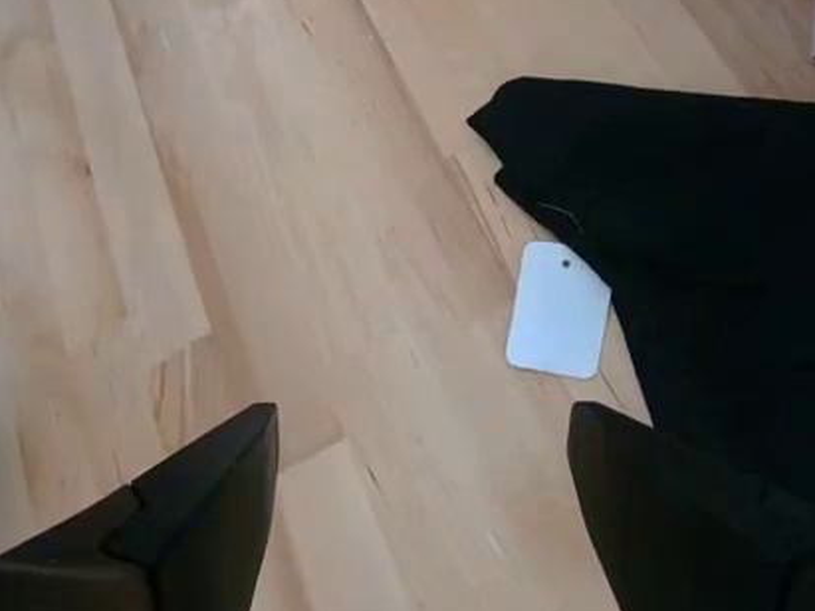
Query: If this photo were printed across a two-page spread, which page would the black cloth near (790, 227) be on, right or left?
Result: right
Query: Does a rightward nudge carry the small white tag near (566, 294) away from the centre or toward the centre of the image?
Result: away from the centre
